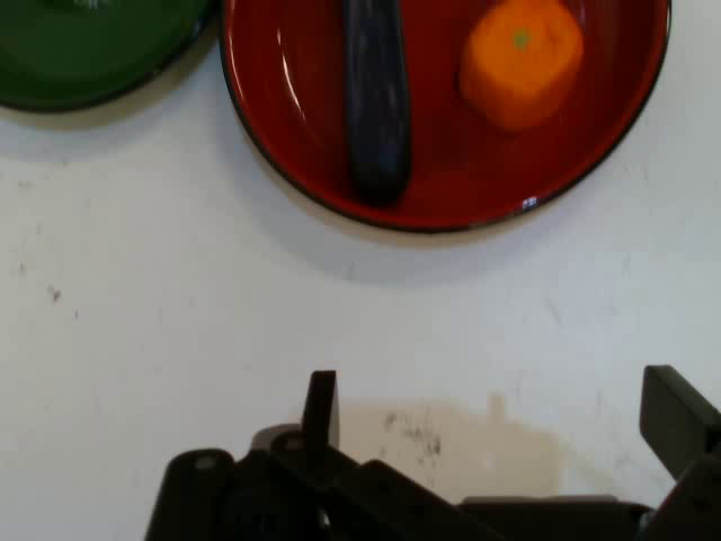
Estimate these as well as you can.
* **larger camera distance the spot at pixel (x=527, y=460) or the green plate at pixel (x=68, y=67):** The green plate at pixel (x=68, y=67).
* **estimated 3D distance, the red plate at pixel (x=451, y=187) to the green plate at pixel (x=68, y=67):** 25.4 centimeters.
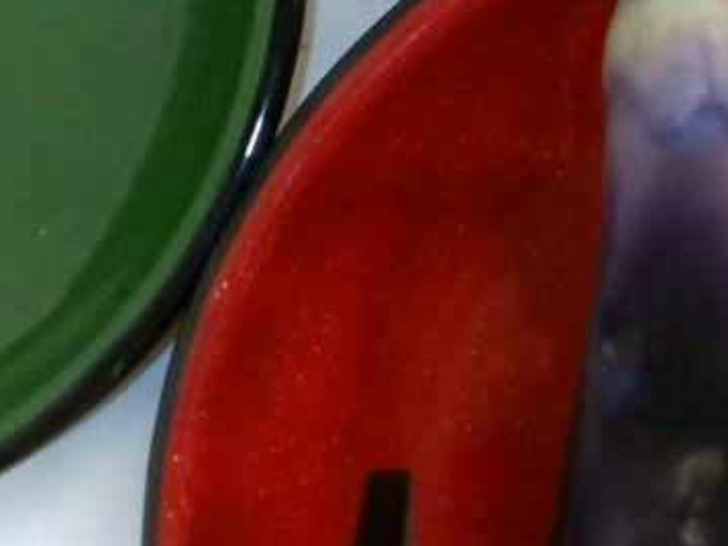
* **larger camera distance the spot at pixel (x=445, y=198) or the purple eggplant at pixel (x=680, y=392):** The spot at pixel (x=445, y=198).
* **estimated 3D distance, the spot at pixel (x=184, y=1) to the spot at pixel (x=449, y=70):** 6.2 centimeters.
